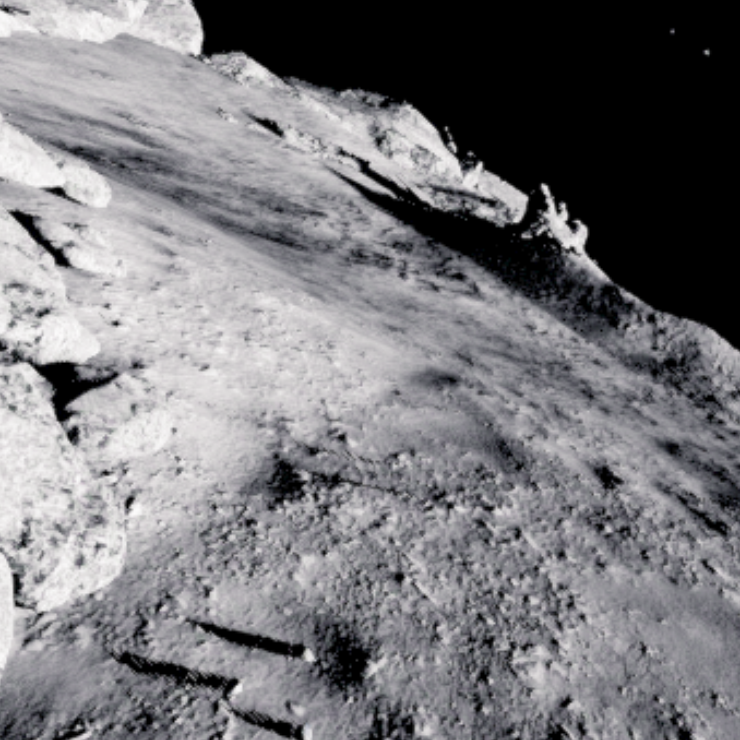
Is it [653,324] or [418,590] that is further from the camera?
[653,324]

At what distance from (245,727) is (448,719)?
0.71 metres

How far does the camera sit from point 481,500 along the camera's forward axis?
4.37 m

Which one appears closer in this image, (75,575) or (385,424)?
(75,575)

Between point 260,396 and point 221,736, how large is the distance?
261cm

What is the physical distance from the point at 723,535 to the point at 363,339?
3.73 m

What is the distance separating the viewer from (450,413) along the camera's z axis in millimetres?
5970

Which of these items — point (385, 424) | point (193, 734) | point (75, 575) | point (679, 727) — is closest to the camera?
point (193, 734)

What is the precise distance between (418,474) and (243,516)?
55.7 inches

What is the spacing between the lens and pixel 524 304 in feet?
84.2

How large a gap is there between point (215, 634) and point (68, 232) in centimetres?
287

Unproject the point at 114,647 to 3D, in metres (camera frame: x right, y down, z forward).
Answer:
(-0.78, 0.88, 2.36)

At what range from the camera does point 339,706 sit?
7.76ft

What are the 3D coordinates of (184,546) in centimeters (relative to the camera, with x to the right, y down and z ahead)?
(-72, 72, 299)

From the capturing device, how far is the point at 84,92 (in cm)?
2699

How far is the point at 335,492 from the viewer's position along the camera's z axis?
3866 millimetres

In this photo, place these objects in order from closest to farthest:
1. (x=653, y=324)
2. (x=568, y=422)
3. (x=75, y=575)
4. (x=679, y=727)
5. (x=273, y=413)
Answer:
(x=75, y=575) → (x=679, y=727) → (x=273, y=413) → (x=568, y=422) → (x=653, y=324)

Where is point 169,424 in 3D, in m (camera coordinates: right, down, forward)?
(-0.91, 0.26, 3.50)

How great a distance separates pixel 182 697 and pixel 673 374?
22.9m

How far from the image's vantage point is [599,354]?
841 inches

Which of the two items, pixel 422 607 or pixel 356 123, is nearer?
pixel 422 607

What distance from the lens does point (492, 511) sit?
4264 mm

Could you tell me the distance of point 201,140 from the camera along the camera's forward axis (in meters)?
29.6
